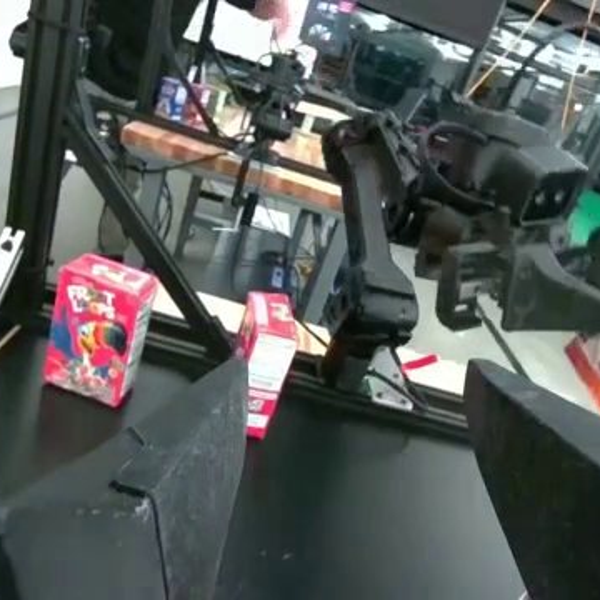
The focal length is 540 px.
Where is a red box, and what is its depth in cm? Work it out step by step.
Position in the image: (267, 325)
Edge pixels: (266, 294), (266, 430)
Size in pixels = 430 - 294 = 136 px
Actual size ~ 13.2 cm
Distance = focal length * actual size / size in pixels = 540 * 13.2 / 136 = 52.4 cm
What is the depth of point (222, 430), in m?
0.08
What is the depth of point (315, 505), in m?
0.48
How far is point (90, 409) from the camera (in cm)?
49.2
